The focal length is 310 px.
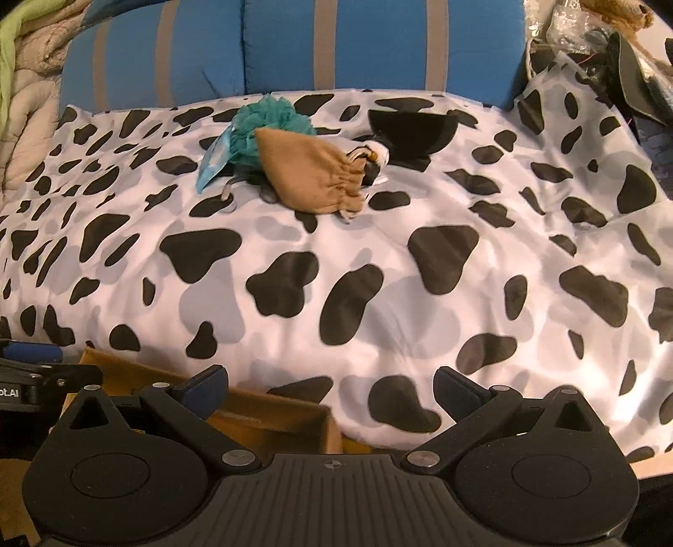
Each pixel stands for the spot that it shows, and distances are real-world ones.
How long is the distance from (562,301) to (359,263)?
21.4 centimetres

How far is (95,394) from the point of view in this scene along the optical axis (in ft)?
0.235

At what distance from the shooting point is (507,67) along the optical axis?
0.426 m

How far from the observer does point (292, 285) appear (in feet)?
0.960

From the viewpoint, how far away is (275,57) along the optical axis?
1.674ft

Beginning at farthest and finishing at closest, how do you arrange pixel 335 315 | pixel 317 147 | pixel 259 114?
1. pixel 259 114
2. pixel 317 147
3. pixel 335 315

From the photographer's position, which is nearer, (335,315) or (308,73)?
(335,315)

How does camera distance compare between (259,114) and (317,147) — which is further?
(259,114)

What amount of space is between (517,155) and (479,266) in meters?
0.292

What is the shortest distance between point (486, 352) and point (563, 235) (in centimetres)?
21.2

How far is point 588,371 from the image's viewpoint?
227mm

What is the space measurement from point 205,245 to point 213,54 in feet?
1.711

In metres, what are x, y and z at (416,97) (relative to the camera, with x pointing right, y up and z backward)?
(0.160, 0.371, -0.503)

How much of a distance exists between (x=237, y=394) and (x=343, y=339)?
0.102 m

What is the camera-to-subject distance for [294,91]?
0.558 metres

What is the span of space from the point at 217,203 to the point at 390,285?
0.810 feet

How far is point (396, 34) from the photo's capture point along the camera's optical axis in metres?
0.437

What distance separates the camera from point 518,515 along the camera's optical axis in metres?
0.036

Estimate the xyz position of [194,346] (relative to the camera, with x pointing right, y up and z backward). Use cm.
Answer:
(-13.2, -5.2, -28.1)

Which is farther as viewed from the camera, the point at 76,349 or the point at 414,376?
the point at 76,349

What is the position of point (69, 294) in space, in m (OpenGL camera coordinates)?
(-0.342, -0.003, -0.305)

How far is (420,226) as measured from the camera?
31.7 centimetres

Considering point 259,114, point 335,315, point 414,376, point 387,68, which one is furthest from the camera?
point 387,68
